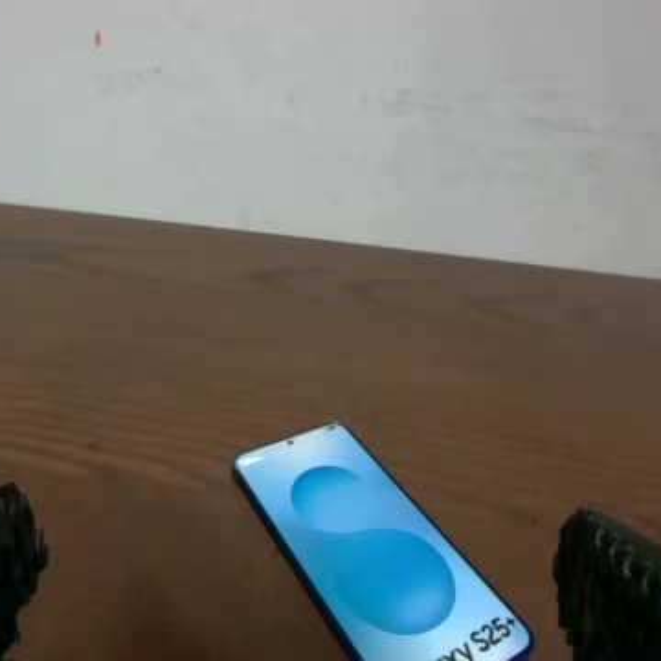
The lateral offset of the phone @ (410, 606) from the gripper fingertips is 0.050 meters to the right.
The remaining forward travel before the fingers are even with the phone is 0.112 meters.
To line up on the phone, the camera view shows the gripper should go down.
